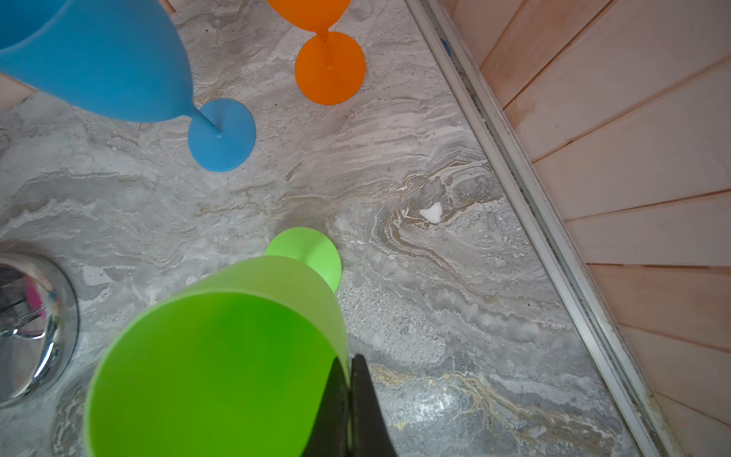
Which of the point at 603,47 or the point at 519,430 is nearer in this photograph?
the point at 603,47

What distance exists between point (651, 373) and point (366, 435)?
0.38 meters

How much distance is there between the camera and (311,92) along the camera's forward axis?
26.7cm

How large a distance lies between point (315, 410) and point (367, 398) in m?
0.05

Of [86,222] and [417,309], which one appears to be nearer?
[417,309]

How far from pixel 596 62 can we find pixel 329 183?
0.23 m

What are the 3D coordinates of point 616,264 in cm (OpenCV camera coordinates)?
(26.2, 3.6, 24.8)

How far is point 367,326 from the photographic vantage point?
24.7 centimetres

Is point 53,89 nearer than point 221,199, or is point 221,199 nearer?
point 53,89

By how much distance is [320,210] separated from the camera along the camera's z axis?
25.9 centimetres

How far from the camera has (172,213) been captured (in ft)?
0.89

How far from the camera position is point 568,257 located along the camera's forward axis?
0.28 m

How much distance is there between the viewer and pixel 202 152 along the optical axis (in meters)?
0.27

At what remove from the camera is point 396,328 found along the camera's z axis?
24.5 cm

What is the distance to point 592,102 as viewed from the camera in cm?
20.8

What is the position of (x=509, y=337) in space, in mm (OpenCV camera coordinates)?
(150, 99, 236)

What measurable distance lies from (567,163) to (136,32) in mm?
348

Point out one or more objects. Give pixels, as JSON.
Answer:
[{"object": "green wine glass", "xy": [221, 356]}]
